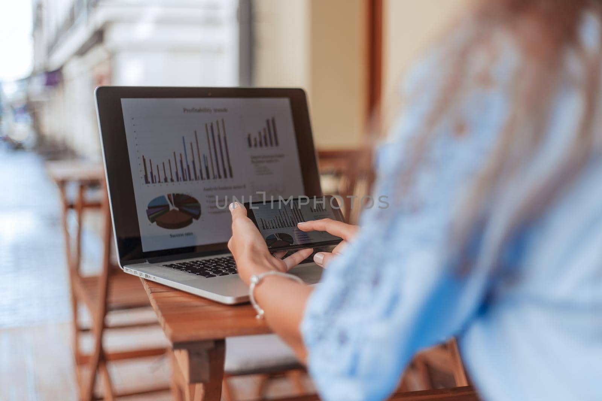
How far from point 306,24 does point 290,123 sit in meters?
3.47

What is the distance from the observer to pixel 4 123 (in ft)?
40.0

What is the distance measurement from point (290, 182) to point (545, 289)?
0.67m

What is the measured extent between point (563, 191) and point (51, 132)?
37.5 ft

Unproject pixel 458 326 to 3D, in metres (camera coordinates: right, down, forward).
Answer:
(0.13, 0.10, 0.47)

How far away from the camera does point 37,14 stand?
5930mm

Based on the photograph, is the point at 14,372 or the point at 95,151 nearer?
the point at 14,372

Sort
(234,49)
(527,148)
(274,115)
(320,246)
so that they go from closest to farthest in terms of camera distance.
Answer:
(527,148)
(320,246)
(274,115)
(234,49)

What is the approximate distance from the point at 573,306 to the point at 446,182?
5.0 inches

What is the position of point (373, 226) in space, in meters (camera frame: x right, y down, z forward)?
(0.06, 0.02, 0.46)

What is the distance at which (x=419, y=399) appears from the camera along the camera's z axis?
2.69 ft

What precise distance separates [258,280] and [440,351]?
1125 millimetres

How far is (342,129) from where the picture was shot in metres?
4.39

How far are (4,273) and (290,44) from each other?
2.65 m

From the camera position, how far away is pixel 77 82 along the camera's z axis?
27.1ft

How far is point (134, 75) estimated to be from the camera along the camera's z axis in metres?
5.55

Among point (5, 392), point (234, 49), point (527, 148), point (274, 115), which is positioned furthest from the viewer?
point (234, 49)

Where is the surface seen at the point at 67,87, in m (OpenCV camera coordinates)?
(-3.58, -1.74, 9.06)

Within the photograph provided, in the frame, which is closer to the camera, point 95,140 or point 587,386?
point 587,386

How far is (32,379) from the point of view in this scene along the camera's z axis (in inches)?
90.2

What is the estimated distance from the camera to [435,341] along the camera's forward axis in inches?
18.8

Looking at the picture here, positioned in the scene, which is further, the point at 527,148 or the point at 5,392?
the point at 5,392

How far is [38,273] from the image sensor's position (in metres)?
3.97
